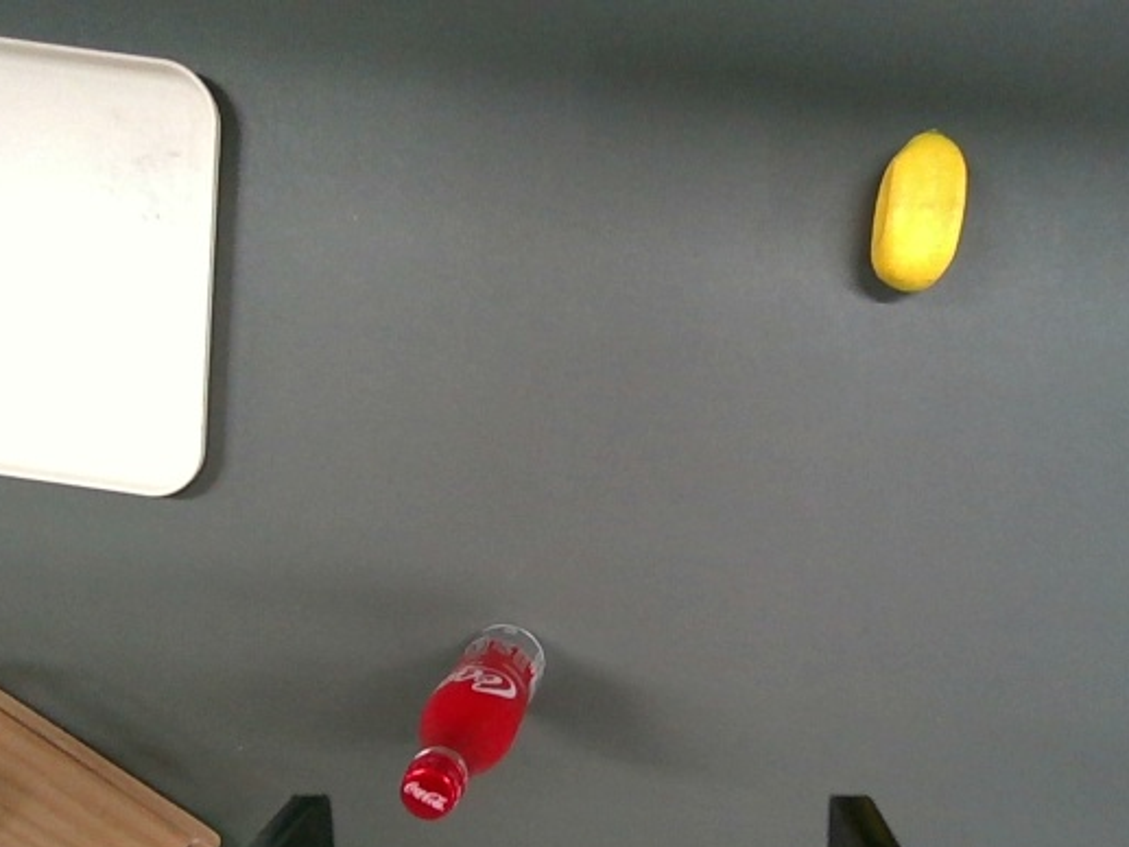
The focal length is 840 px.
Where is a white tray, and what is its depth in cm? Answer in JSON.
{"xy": [46, 265], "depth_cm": 53.8}
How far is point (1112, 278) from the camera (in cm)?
51.9
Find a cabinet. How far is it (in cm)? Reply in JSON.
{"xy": [70, 810], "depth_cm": 53.8}
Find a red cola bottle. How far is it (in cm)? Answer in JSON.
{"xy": [472, 723], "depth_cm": 43.5}
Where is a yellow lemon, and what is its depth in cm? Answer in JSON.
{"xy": [918, 208], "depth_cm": 47.1}
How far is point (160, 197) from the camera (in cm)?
52.9
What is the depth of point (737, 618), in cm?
56.3
